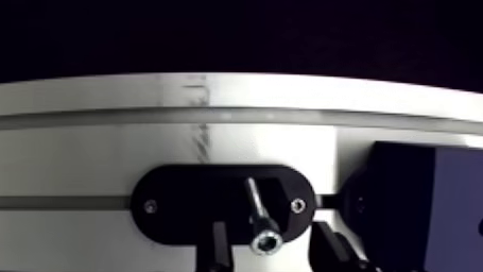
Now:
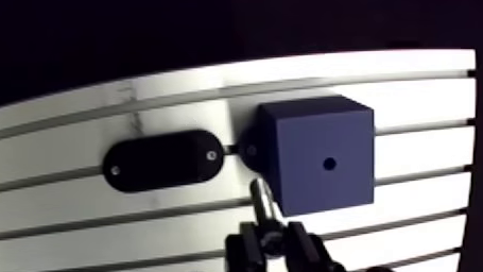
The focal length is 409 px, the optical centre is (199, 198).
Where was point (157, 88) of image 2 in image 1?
[240, 94]
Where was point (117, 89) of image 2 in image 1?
[182, 84]
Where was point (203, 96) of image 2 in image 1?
[298, 118]
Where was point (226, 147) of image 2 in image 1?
[320, 197]
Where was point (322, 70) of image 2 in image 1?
[449, 111]
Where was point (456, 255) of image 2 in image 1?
out of view
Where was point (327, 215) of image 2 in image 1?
out of view
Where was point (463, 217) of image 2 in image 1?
out of view
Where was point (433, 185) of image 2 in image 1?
out of view
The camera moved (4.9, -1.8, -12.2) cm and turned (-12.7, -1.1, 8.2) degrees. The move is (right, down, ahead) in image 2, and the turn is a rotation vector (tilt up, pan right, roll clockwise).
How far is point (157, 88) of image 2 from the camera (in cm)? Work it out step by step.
Same point in image 1: (240, 94)
Lens distortion: small
Without the rotation = (240, 94) rotated by (12.7, 1.1, -8.2) degrees = (228, -16)
Disparity in y = -16 - 88 = -104 px
Pixels from centre = -16 - 198 = -214 px
Depth = (focal length * move down - pixels from centre * move ahead) / disparity = (409 * (-1.8) - (-214) * (-12.2)) / (-104) = (-736.2 - 2610.8) / (-104) = -3347 / (-104) = 32.2 cm
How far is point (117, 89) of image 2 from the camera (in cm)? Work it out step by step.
Same point in image 1: (182, 84)
Lens distortion: small
Without the rotation = (182, 84) rotated by (12.7, 1.1, -8.2) degrees = (164, -18)
Disparity in y = -18 - 89 = -107 px
Pixels from centre = -18 - 198 = -216 px
Depth = (focal length * move down - pixels from centre * move ahead) / disparity = (409 * (-1.8) - (-216) * (-12.2)) / (-107) = (-736.2 - 2635.2) / (-107) = -3371.4 / (-107) = 31.5 cm
